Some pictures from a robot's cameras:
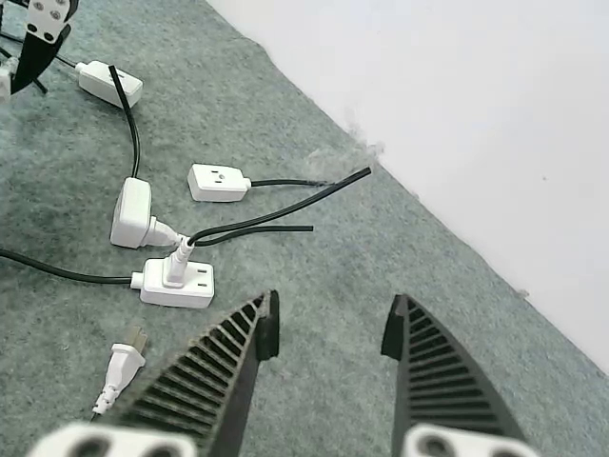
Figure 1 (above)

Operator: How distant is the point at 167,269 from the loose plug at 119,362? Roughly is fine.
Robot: Estimated: 68 millimeters.
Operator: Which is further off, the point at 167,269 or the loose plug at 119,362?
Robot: The farther one is the point at 167,269.
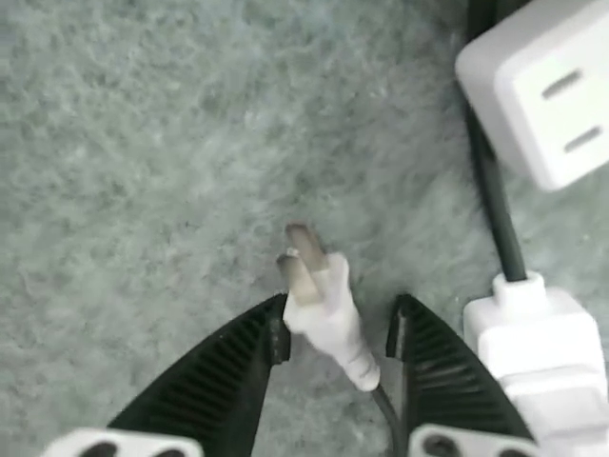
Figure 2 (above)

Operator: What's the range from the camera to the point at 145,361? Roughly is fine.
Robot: I'd estimate 137 millimeters.
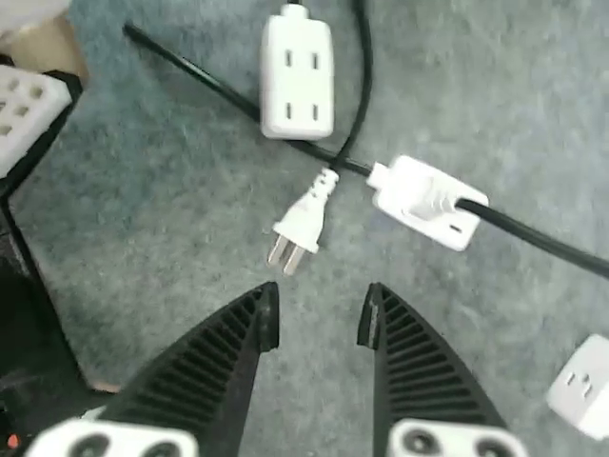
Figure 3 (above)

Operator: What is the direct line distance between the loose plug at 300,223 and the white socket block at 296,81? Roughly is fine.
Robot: It's about 63 millimeters.
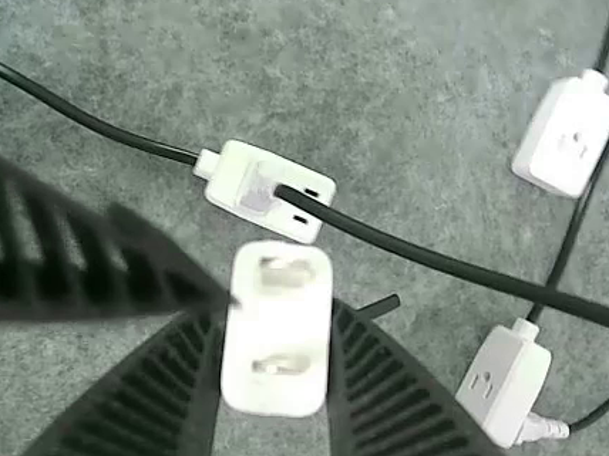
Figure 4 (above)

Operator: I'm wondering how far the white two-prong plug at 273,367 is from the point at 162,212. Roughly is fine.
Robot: Around 172 millimeters.
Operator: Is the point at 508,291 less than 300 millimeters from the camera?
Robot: Yes
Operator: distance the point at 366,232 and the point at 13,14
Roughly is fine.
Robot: About 165 millimeters apart.
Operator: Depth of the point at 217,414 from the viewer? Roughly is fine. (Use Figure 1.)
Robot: Close to 83 millimeters.
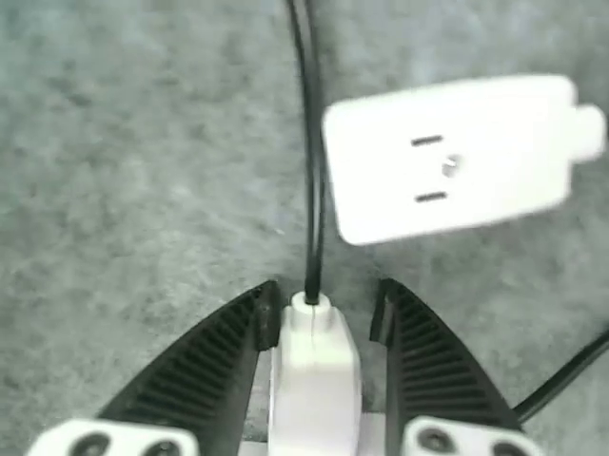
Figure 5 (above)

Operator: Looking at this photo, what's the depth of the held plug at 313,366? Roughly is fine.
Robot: Roughly 125 millimeters from the viewpoint.
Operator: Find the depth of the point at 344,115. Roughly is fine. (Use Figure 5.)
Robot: It's 122 millimeters away.
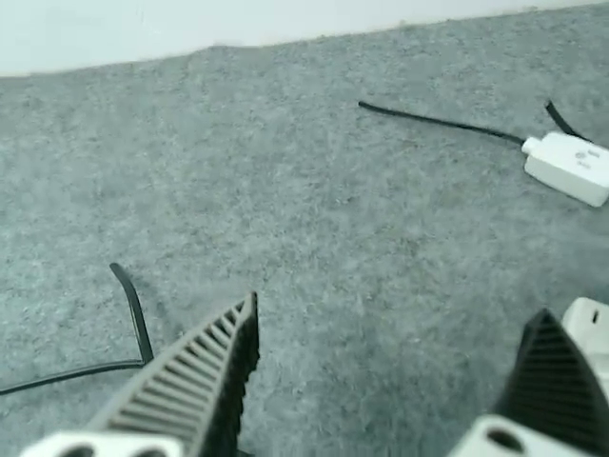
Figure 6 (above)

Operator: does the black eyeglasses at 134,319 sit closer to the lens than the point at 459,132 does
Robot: Yes
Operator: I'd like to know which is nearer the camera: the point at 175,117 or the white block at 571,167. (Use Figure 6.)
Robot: The white block at 571,167, I think.
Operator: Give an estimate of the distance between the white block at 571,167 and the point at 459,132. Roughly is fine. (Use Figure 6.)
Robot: Close to 83 millimeters.
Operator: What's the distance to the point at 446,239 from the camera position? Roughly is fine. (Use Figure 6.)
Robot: About 259 millimeters.
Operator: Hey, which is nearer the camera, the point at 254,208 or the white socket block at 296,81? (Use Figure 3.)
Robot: The white socket block at 296,81 sits closer.
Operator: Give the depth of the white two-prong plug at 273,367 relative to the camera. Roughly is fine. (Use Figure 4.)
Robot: It's roughly 113 millimeters from the lens.
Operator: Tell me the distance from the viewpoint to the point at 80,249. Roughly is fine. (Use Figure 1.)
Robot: Its depth is about 305 millimeters.
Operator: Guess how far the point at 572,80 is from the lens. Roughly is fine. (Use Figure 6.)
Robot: Looks like 346 millimeters.
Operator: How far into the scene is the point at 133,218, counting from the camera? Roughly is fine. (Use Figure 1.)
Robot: It's 306 millimeters away.
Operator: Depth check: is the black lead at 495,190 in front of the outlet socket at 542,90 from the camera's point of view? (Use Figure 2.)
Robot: No
